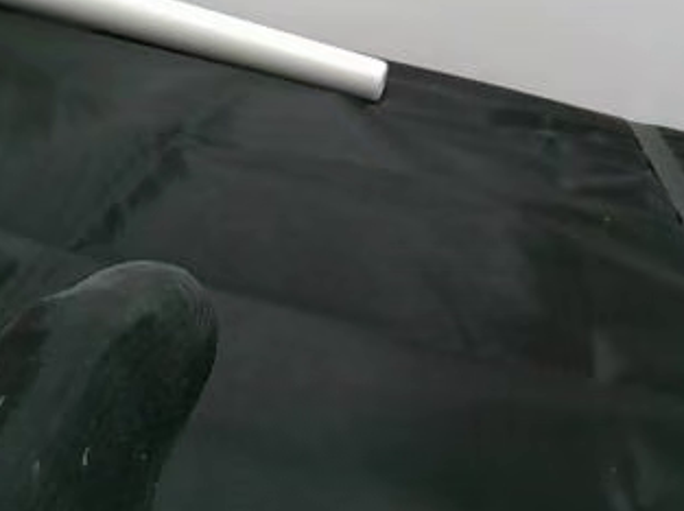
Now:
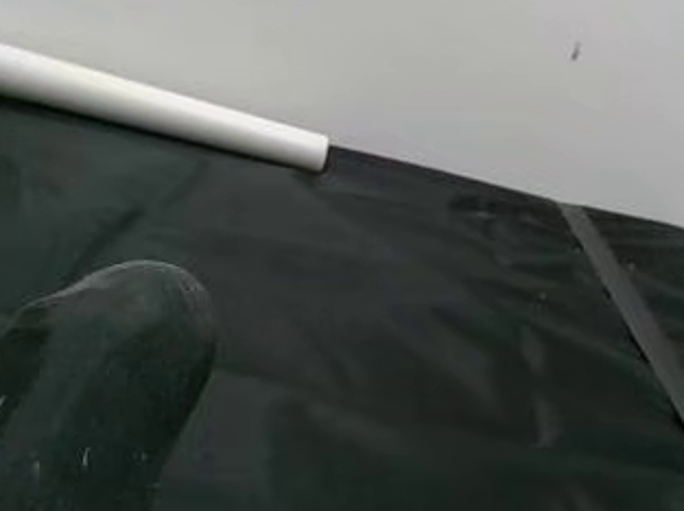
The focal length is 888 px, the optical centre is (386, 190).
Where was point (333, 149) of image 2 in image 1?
[390, 70]
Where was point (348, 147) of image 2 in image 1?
[405, 62]
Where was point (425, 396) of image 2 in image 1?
[471, 328]
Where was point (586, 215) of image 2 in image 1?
[660, 135]
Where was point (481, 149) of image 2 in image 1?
[546, 64]
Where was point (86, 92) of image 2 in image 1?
[129, 7]
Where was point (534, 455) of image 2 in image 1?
[590, 394]
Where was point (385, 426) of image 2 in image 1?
[426, 361]
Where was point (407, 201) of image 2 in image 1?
[465, 120]
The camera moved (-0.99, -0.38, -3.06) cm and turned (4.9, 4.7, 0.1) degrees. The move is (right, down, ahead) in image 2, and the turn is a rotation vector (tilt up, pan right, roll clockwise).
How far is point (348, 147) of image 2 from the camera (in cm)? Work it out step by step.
Same point in image 1: (405, 62)
Lens distortion: small
With the camera's turn undone = (405, 62) rotated by (-4.9, -4.7, -0.1) degrees = (332, 139)
Parallax in x = 332 - 348 = -16 px
Pixels from centre = 332 - 386 = -54 px
Depth = (focal length · move right - pixels from centre · move ahead) / parallax = (888 · (-0.99) - (-54) · (-3.06)) / (-16) = (-879.12 - 165.24) / (-16) = -1044.36 / (-16) = 65.3 cm
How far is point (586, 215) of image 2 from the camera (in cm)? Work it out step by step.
Same point in image 1: (660, 135)
Lens distortion: small
With the camera's turn undone = (660, 135) rotated by (-4.9, -4.7, -0.1) degrees = (582, 211)
Parallax in x = 582 - 586 = -4 px, too small to triangulate
Depth ≈ 64.4 cm
